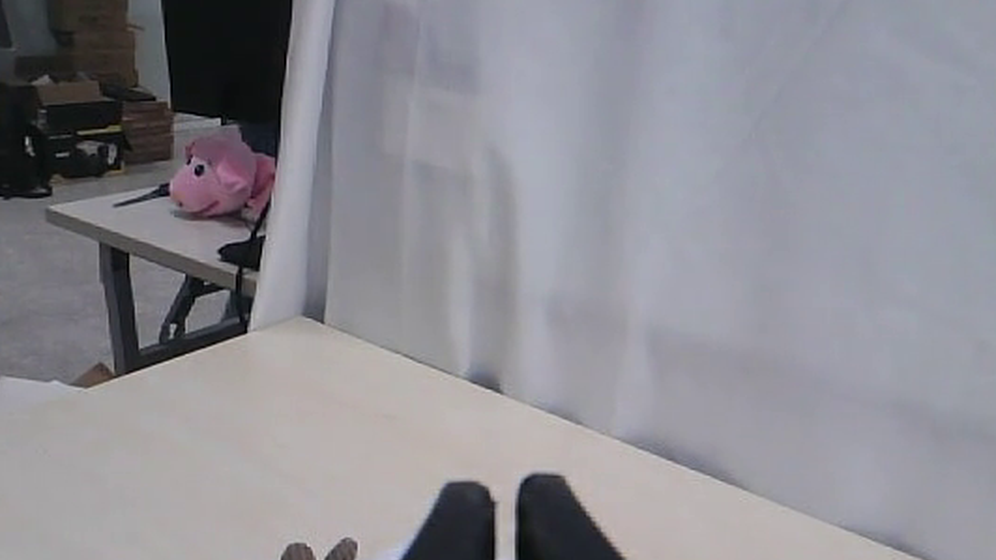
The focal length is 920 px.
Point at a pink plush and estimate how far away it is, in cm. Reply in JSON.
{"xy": [221, 180], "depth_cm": 126.5}
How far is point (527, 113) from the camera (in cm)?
81.1
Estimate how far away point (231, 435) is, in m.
0.811
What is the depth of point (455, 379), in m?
0.947
